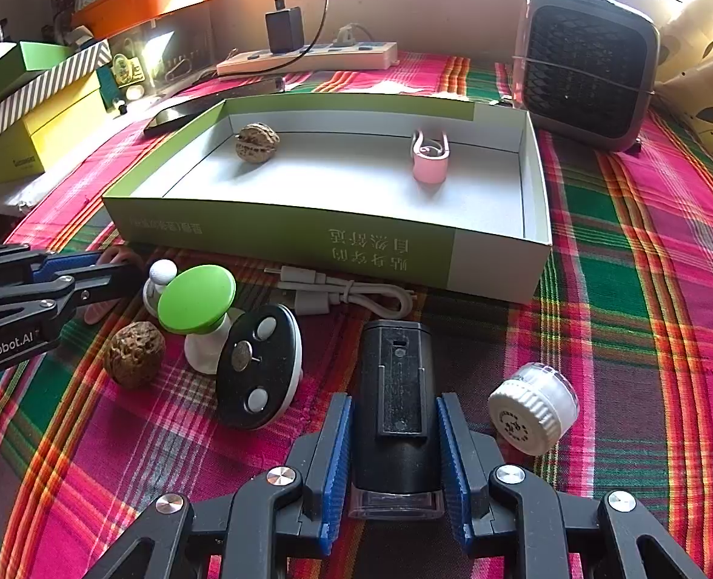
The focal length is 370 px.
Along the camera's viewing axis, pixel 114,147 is 0.346 meters out.
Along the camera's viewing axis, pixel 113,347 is 0.127 meters out.
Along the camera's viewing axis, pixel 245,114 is 0.279 meters out.
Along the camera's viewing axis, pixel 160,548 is 0.052 meters out.
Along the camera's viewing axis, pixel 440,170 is 0.208 meters out.
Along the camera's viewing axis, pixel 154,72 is 0.487 meters out.
